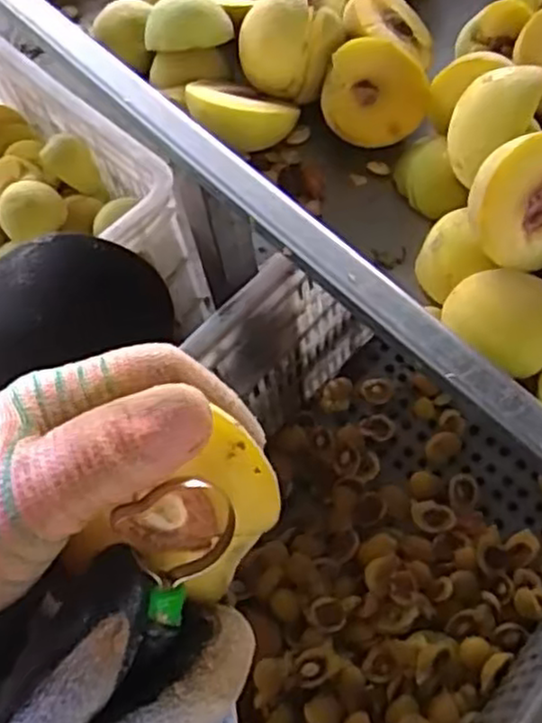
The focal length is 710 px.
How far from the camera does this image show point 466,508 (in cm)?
72.5

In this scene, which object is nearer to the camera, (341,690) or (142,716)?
(142,716)

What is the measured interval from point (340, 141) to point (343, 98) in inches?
1.08

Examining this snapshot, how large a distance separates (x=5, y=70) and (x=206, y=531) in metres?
0.689

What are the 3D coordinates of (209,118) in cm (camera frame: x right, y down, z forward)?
(-3.7, -14.9, 43.5)

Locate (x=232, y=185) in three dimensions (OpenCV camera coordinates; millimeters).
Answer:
(-21, -97, 392)

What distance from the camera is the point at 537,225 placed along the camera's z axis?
1.160ft

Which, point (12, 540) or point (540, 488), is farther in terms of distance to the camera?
point (540, 488)

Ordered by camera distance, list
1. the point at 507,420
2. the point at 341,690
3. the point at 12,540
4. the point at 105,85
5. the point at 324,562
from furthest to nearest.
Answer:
1. the point at 324,562
2. the point at 341,690
3. the point at 105,85
4. the point at 507,420
5. the point at 12,540

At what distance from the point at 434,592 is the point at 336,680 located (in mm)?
123

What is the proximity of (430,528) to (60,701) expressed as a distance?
56.3cm

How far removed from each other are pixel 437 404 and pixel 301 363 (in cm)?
17.4

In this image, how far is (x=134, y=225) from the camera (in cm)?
61.4

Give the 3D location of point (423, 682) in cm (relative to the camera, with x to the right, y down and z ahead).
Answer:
(13.3, 27.9, 62.3)

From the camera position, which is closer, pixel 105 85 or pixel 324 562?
pixel 105 85

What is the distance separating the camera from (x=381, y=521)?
72.0 cm

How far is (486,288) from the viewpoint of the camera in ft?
1.149

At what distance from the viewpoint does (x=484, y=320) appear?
0.342 metres

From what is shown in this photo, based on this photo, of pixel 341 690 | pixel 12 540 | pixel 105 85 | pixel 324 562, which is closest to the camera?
pixel 12 540

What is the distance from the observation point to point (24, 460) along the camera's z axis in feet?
0.659

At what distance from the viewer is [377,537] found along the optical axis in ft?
2.329

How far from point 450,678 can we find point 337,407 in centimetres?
29.3

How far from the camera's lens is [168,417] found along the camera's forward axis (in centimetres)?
19.8
